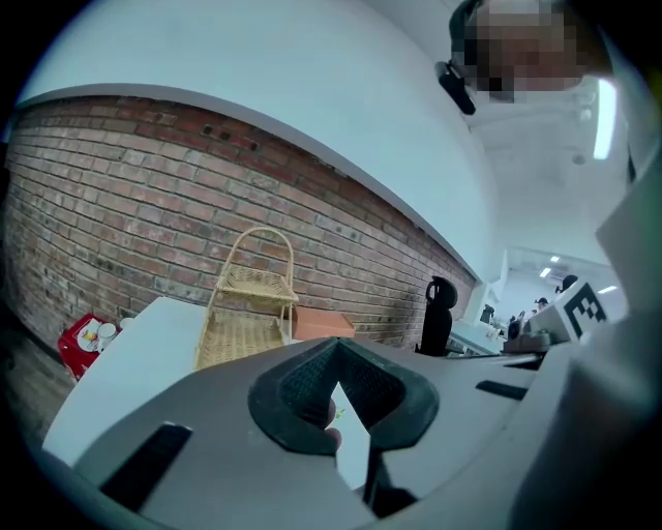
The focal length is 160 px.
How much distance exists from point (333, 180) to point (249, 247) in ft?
1.45

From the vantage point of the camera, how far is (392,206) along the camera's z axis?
814mm

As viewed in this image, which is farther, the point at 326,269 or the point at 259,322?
the point at 326,269

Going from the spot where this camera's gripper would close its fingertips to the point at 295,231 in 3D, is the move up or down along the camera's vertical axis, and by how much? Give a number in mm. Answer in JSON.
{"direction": "up", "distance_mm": 183}

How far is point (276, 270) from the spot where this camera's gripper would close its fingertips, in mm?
536

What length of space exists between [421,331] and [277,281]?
4.684ft

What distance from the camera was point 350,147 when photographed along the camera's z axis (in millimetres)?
486

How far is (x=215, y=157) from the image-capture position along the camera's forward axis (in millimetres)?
405

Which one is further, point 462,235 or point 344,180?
point 462,235

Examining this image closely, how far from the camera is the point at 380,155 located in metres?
0.55

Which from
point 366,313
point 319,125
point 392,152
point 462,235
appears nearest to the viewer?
point 319,125

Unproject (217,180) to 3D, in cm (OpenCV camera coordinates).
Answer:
(-40.2, -29.0, 42.9)

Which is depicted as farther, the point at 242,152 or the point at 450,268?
the point at 450,268

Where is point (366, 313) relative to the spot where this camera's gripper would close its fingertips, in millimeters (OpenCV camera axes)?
(184, 231, 760)

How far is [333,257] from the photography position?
2.296 ft

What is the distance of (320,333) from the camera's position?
1.787 feet

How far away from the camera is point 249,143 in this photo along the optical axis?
446 mm

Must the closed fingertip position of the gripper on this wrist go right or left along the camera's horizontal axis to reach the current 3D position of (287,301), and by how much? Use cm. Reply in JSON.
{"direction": "left", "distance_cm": 10.2}

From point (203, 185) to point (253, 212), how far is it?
8.17 inches

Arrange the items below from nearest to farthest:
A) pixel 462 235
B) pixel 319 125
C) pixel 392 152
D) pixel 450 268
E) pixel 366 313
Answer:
pixel 319 125
pixel 392 152
pixel 366 313
pixel 462 235
pixel 450 268

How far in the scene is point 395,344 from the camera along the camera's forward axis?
43.59 inches

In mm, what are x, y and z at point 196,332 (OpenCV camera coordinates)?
(-396, 198, 341)

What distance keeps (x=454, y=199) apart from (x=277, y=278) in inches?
48.94

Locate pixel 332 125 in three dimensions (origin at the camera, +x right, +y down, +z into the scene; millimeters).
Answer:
(-4, -483, 438)

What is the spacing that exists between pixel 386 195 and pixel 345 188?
0.621 ft

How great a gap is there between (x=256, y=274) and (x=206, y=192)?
1.153 feet

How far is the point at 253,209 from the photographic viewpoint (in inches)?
20.10
